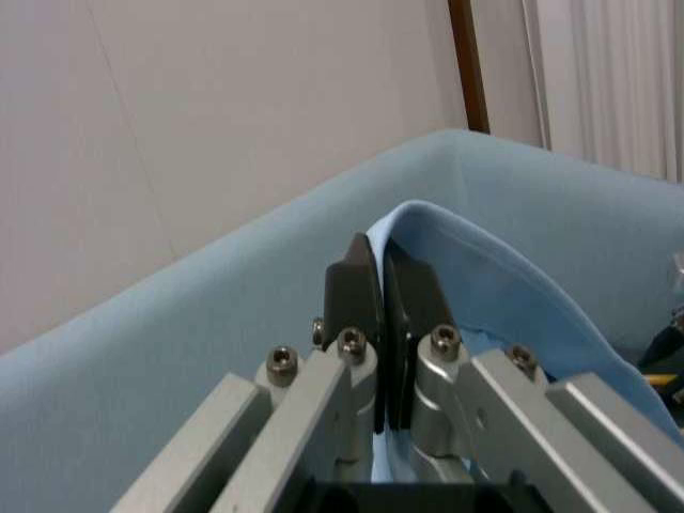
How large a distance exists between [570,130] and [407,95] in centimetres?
56.4

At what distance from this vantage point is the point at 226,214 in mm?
651

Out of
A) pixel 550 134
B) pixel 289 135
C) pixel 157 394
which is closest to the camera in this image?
pixel 157 394

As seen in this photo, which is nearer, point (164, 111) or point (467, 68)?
point (164, 111)

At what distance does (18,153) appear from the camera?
1.606 ft

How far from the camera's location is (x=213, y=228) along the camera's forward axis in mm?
644

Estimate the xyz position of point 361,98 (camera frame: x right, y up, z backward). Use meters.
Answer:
(0.054, 0.271, -0.778)

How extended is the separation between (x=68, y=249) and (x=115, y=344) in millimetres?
165

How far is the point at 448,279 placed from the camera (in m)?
0.166

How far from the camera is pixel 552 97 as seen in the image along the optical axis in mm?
1036

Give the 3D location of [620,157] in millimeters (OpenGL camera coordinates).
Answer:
(803, 217, -971)

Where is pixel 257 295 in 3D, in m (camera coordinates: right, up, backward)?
(-0.130, -0.044, -0.557)

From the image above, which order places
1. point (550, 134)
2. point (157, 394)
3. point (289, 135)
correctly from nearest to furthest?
point (157, 394) < point (289, 135) < point (550, 134)

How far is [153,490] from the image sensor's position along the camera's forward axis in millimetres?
60

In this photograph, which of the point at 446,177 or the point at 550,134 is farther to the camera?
the point at 550,134

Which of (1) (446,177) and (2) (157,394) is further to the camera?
(1) (446,177)

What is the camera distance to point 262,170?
0.676 metres

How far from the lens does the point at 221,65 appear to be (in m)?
0.615

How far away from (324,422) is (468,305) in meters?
0.117

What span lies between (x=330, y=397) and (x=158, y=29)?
640 mm

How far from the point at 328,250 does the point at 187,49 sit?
35.3 centimetres

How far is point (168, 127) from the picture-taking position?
1.928ft

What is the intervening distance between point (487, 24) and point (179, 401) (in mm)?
1044
